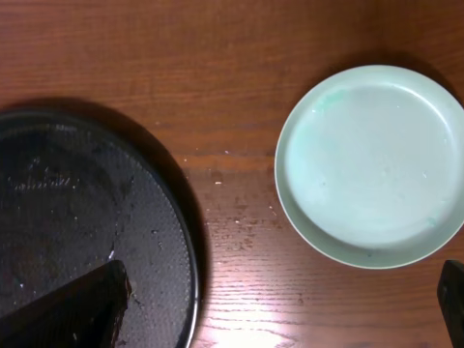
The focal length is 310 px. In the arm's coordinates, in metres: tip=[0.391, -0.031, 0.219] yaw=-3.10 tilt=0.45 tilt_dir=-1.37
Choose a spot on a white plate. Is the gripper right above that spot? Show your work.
White plate: pixel (379, 154)
Where the gripper would land: (296, 210)
Offset right in the image ≈ 0.083 m
Offset up in the image ≈ 0.057 m
Image right, in the arm's axes = (cos(yaw), sin(yaw)) = (cos(-3.10), sin(-3.10)) = (-0.999, -0.042)
Image up, in the arm's axes = (-sin(yaw), cos(yaw)) = (0.042, -0.999)
Move = offset right * image right + offset up * image up = 0.083 * (-0.999, -0.042) + 0.057 * (0.042, -0.999) = (-0.081, -0.060) m
New position = tip + move = (0.391, -0.031) + (-0.081, -0.060) = (0.310, -0.091) m
Length of the move = sqrt((-0.081)^2 + (-0.060)^2) = 0.101 m
Lined up (within 0.02 m)? 0.101 >= 0.02, so no
